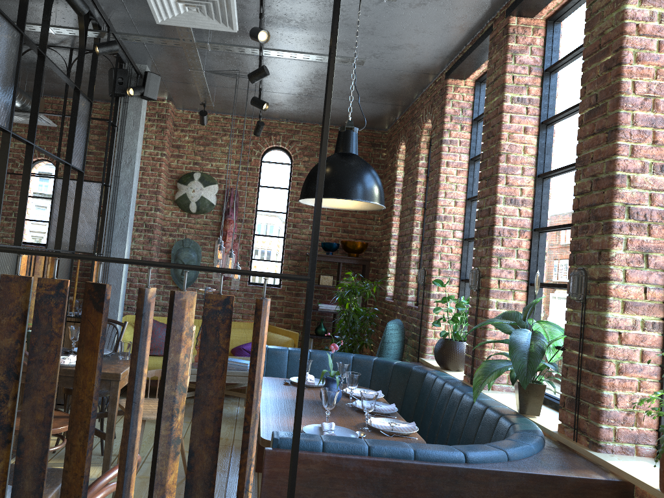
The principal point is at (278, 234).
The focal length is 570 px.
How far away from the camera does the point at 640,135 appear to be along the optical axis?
7.89 ft

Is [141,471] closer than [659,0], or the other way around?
[659,0]

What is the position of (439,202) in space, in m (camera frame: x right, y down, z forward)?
(1.37, -0.27, 4.83)

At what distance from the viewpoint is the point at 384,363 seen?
173 inches

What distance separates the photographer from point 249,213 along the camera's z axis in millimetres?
7116

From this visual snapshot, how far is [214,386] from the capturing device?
1135mm

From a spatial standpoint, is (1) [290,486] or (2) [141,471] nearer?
(1) [290,486]

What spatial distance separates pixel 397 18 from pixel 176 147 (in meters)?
3.70

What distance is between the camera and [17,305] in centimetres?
113

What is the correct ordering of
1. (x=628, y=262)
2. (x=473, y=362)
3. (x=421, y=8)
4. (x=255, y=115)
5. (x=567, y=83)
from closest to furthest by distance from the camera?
1. (x=628, y=262)
2. (x=567, y=83)
3. (x=473, y=362)
4. (x=421, y=8)
5. (x=255, y=115)

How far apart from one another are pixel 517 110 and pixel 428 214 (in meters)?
1.52

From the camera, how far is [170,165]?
711 centimetres

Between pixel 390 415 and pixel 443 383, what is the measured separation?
636 millimetres

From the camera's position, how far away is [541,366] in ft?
9.38

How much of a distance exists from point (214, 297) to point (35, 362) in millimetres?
372

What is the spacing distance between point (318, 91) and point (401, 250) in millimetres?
1864

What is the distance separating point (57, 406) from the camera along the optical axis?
5.17 m

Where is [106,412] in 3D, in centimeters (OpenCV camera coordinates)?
(-118, 124, 396)

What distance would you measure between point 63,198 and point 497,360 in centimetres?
327

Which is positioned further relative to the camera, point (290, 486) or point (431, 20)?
point (431, 20)

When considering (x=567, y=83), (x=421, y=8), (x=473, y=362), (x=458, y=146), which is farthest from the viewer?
(x=458, y=146)

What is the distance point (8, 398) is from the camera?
3.68 feet

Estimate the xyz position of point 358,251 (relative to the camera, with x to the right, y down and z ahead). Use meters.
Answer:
(0.96, 0.20, 6.79)
